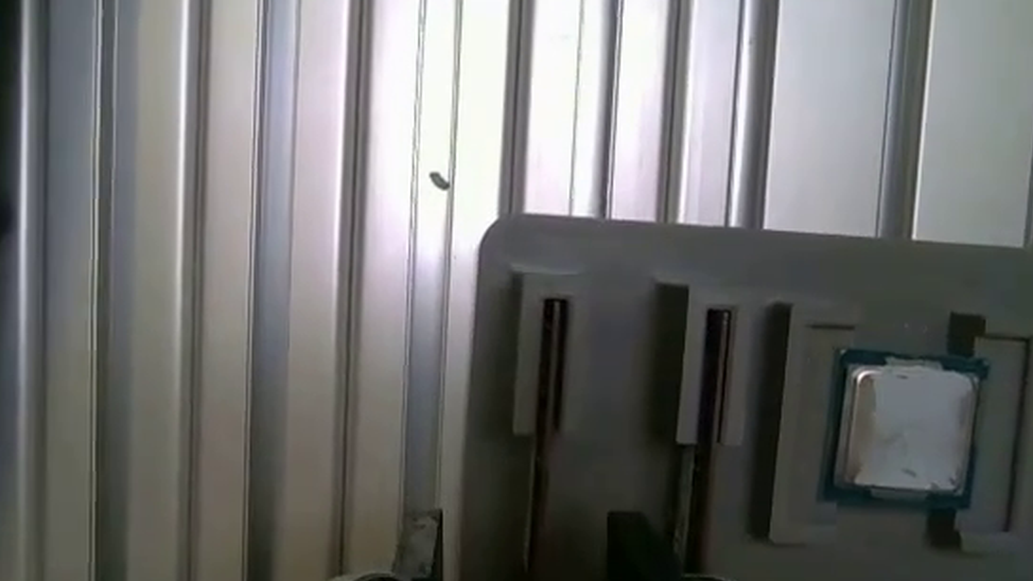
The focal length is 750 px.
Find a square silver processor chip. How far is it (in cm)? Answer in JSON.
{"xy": [907, 409], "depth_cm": 17.4}
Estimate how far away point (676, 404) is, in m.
0.18
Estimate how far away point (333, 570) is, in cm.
19.3
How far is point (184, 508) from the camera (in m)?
0.19
